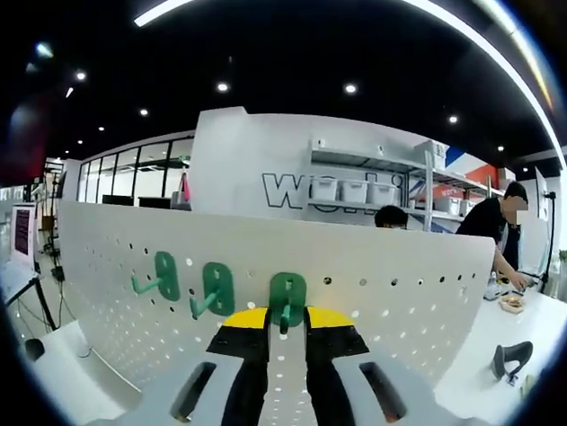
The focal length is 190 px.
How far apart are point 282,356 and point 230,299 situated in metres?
0.066

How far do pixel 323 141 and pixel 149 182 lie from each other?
358.3 centimetres

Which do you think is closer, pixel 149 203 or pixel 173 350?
pixel 173 350

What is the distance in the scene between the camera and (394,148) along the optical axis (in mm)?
2413

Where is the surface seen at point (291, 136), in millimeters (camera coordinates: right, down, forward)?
(110, -1086, 2531)

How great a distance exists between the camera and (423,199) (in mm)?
1970

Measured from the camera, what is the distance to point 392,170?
229.5cm

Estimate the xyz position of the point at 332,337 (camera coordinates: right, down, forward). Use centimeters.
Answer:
(2.3, 5.8, 7.3)

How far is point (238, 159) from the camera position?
8.047 feet

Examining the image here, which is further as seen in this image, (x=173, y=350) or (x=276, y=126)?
(x=276, y=126)

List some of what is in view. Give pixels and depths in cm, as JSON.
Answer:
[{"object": "white pegboard", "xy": [402, 294], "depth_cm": 11.4}]

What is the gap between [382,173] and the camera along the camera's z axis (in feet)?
7.991

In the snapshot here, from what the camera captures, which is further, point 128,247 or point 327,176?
point 327,176

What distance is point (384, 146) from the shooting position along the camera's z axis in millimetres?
2427

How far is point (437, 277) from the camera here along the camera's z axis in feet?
0.363

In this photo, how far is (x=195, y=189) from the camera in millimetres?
2442

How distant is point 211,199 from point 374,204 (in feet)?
6.634

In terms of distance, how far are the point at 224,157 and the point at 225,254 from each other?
8.352 feet
